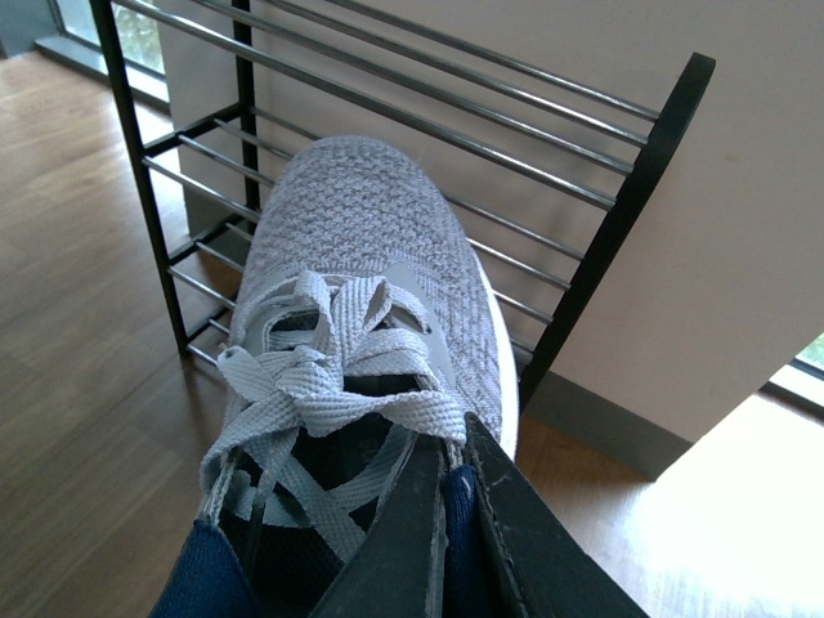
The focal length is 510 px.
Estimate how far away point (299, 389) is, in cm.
9.2
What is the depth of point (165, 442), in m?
0.74
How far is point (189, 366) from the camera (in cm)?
83.6
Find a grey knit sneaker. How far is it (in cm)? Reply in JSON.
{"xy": [365, 344], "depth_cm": 10.4}
